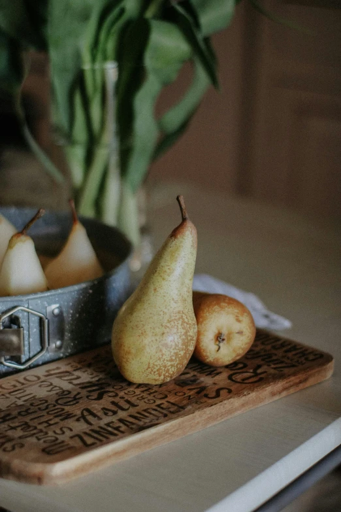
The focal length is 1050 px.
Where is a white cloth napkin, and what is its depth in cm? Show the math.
Pixel: (242, 297)
Endpoints: (195, 275), (289, 327)
Size in pixels = √((289 - 195)² + (327 - 275)²) = 107 px
Actual size ≈ 9.2 cm
Depth = focal length × actual size / size in pixels = 1050 × 9.2 / 107 = 90.3 cm
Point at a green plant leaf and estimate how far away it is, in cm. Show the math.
Pixel: (147, 94)
Endpoints: (132, 189), (168, 22)
Size in pixels = √((168 - 132)² + (189 - 22)²) = 171 px
Actual size ≈ 15.2 cm
Depth = focal length × actual size / size in pixels = 1050 × 15.2 / 171 = 93.3 cm
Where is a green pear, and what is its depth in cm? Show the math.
Pixel: (160, 313)
Endpoints: (140, 382), (181, 195)
Size in pixels = √((181 - 140)² + (382 - 195)²) = 191 px
Actual size ≈ 13.2 cm
Depth = focal length × actual size / size in pixels = 1050 × 13.2 / 191 = 72.6 cm
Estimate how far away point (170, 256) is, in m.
0.73
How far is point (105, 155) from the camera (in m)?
0.96
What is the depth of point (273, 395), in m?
0.74
